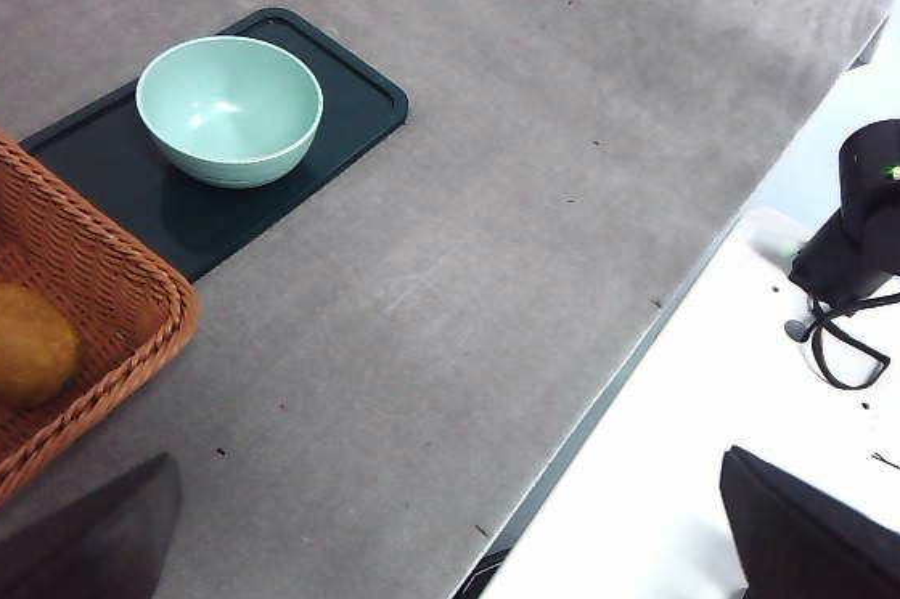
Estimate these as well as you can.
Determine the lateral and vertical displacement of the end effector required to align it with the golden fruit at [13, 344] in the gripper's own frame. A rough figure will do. left by 0.23m; down by 0.09m
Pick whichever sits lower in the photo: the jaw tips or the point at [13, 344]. the jaw tips
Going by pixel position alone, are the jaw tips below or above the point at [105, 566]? above
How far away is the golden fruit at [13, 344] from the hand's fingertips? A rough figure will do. 0.34m
